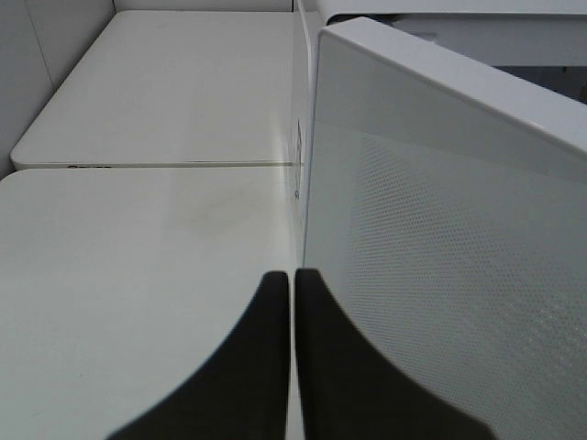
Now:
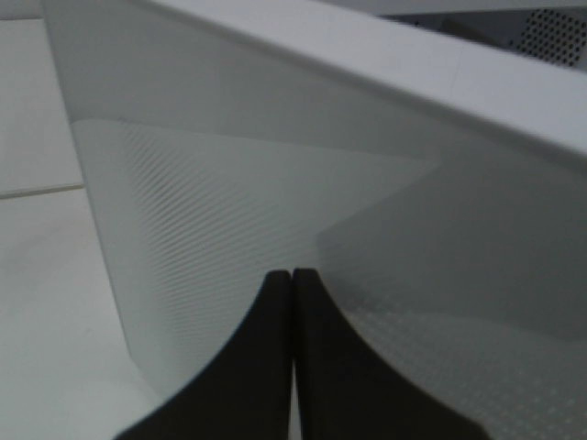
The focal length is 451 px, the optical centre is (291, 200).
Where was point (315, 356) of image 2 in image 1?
on the gripper
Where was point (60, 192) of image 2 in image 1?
[236, 165]
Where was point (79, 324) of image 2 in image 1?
[257, 272]
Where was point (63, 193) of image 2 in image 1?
[238, 166]
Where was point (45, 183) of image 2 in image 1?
[224, 156]
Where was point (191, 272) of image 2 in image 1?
[394, 247]
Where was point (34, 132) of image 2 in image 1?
[212, 111]
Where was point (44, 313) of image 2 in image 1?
[231, 259]
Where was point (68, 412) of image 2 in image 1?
hidden
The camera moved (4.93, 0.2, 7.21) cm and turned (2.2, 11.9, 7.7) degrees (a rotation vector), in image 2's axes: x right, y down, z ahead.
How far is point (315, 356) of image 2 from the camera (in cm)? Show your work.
In image 1: it moves with the camera, so can't triangulate
Depth by eye ≈ 7.9 cm
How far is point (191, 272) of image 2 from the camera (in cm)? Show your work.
In image 1: (394, 247)
Lens distortion: small
Without the rotation = (394, 247) rotated by (-2.2, -11.9, -7.7) degrees = (305, 255)
Disparity in x = 305 − 191 = 114 px
Pixels from centre = 305 − 291 = 14 px
Depth = (focal length × move right − pixels from centre × move ahead) / disparity = (451 × 4.93 − 14 × 7.21) / 114 = (2223.43 − 100.94) / 114 = 2122.49 / 114 = 18.6 cm
